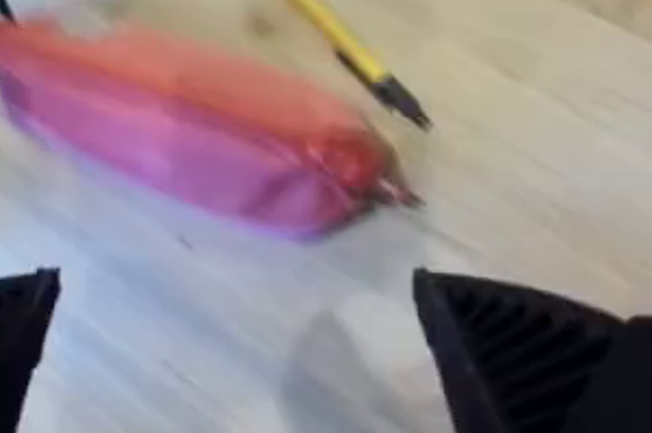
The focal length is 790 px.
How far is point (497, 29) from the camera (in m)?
0.41
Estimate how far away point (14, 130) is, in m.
0.49
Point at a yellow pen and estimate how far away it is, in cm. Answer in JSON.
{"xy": [356, 57], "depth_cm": 42.1}
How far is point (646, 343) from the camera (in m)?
0.14
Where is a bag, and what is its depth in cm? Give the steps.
Location: (222, 130)
Endpoints: (162, 191), (209, 49)
Size in the image = √((209 − 162)² + (191 − 49)²) = 150 px
True size ≈ 7.5 cm
Depth = focal length × true size / size in the image = 790 × 7.5 / 150 = 39.5 cm
